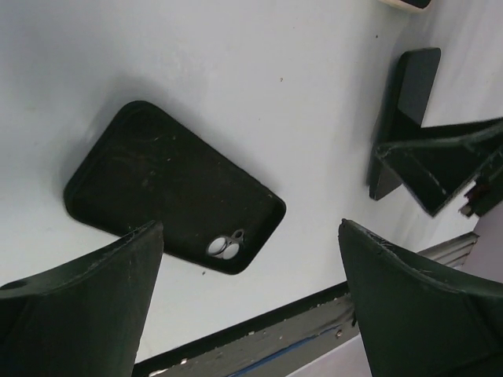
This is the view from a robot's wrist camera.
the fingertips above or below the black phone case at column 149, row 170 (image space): below
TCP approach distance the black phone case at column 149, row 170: 43 mm
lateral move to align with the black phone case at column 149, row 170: 60 mm to the left
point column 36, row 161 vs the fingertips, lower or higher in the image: higher
